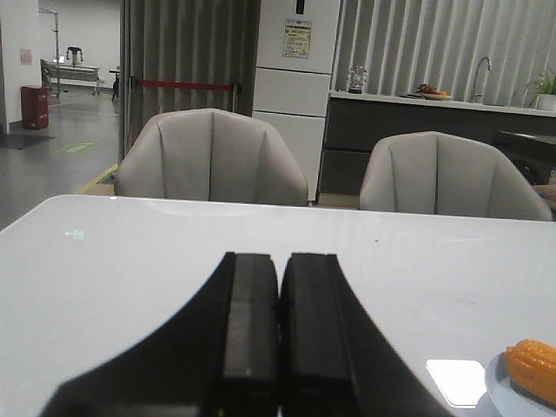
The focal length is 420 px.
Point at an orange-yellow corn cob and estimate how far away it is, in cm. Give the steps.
Position in the image: (530, 360)
Opposite edges: (530, 340), (530, 392)
Size in pixels = 392 − 340 = 52 px
Physical size ≈ 4.8 cm
Distance from the camera = focal length × physical size ÷ size in pixels = 420 × 4.8 ÷ 52 = 38.8 cm
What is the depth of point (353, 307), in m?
0.088
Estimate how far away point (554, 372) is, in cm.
39.5
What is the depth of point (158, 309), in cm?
50.0
